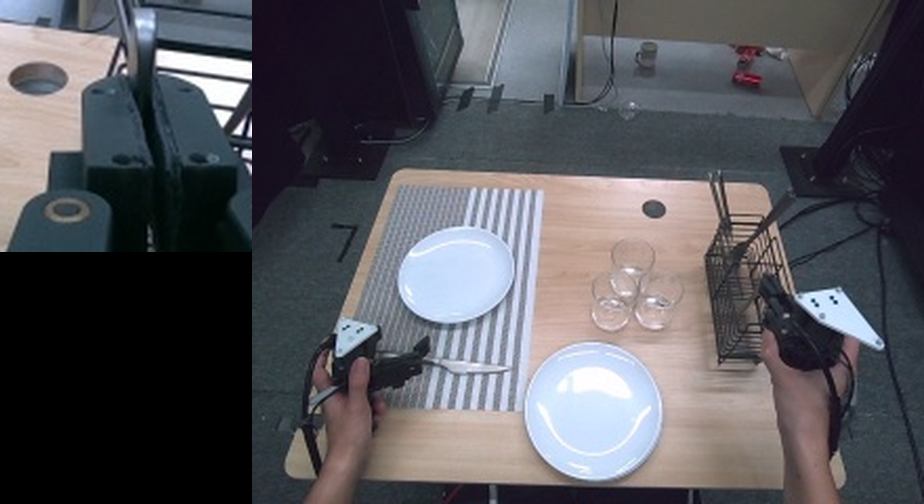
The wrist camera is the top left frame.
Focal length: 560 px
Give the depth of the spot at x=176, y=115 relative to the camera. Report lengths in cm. 9.1
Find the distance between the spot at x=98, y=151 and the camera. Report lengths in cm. 8.2
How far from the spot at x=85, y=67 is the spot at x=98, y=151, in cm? 40.4
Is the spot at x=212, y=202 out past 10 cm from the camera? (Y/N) N
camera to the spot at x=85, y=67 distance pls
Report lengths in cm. 48.1
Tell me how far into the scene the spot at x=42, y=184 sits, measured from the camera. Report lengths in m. 0.368
